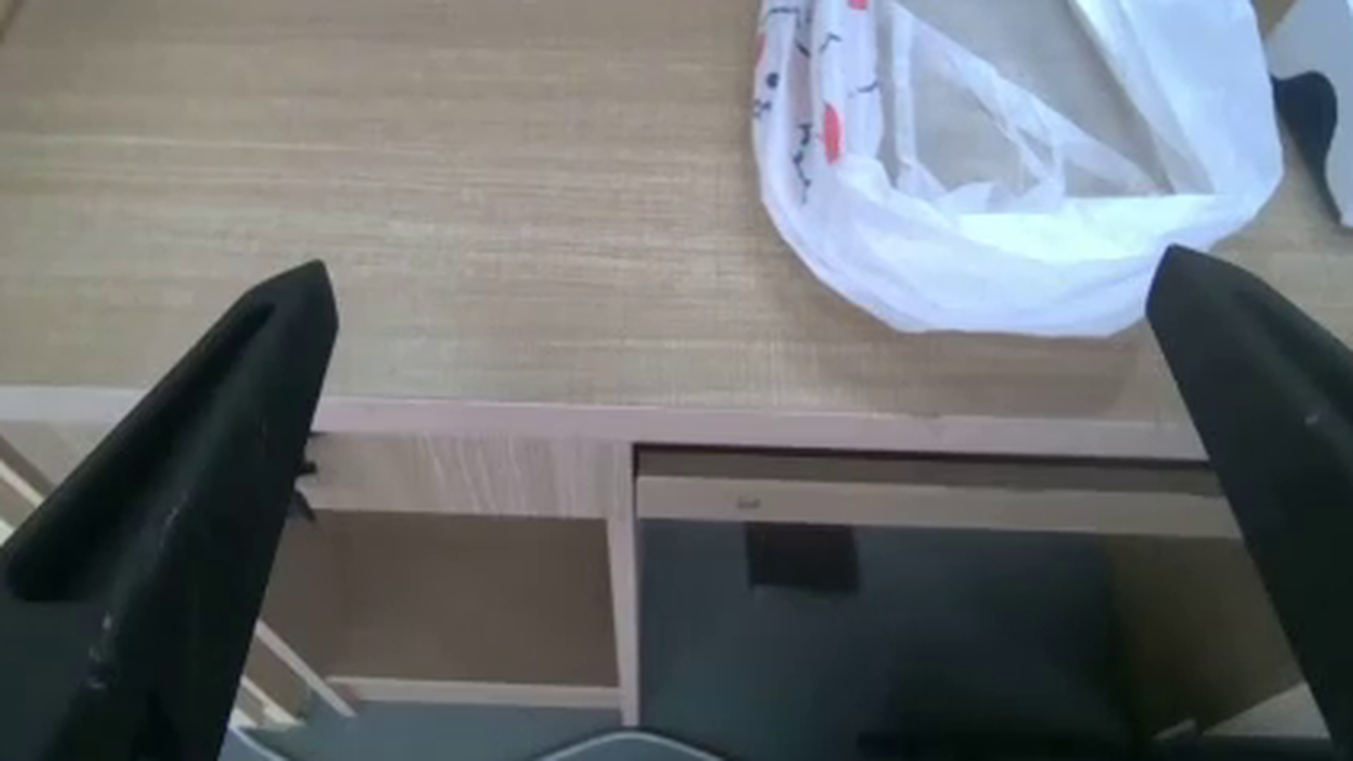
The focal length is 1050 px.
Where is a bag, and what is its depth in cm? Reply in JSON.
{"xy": [1018, 129], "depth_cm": 48.1}
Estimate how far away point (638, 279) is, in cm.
43.3
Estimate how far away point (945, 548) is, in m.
1.12
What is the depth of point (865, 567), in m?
1.10
